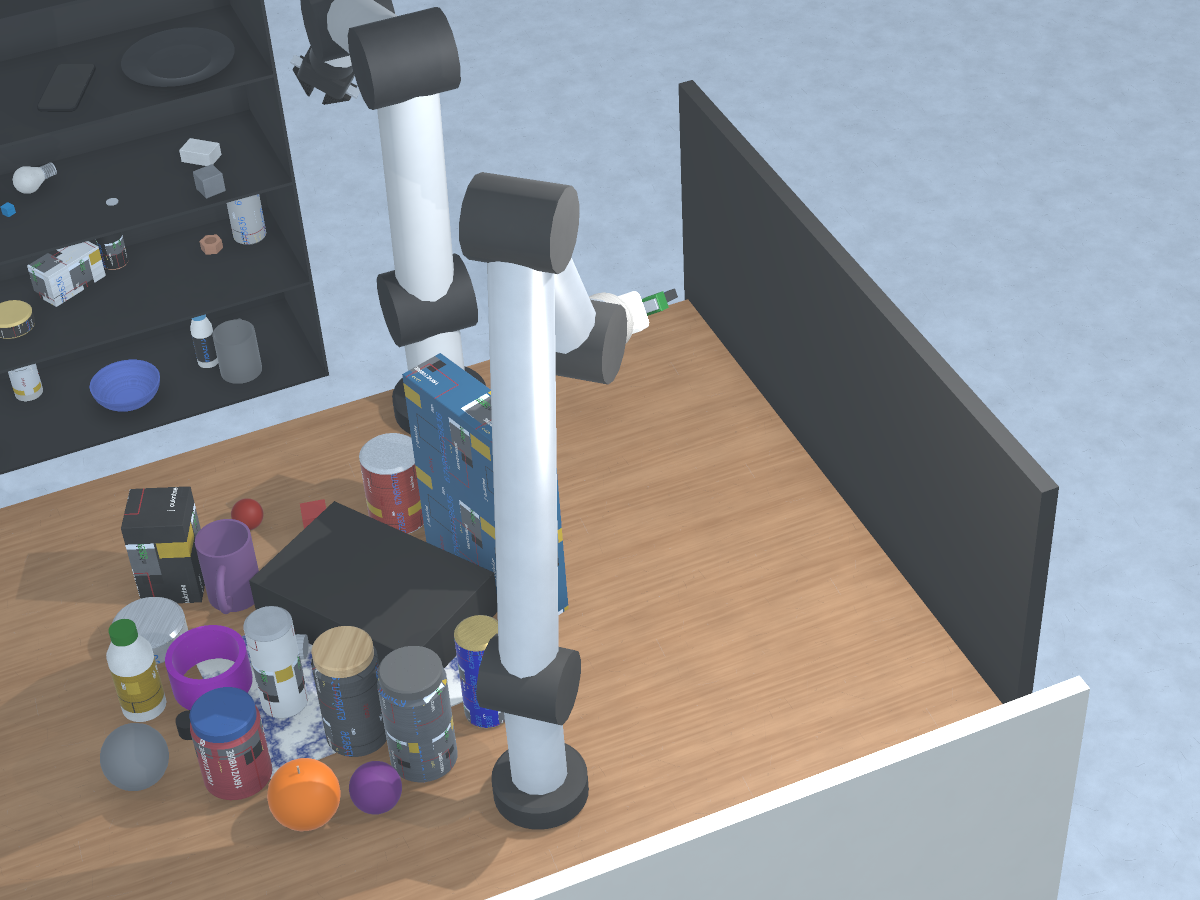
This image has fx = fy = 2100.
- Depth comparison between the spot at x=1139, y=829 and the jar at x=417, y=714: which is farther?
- The spot at x=1139, y=829.
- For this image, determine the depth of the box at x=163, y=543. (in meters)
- 2.45 metres.
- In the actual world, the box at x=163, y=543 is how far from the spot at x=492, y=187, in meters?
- 0.81 metres.
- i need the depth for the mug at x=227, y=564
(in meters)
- 2.45 metres.
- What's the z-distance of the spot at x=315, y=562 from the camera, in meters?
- 2.46 metres.
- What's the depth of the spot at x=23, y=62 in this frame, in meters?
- 3.92 metres.
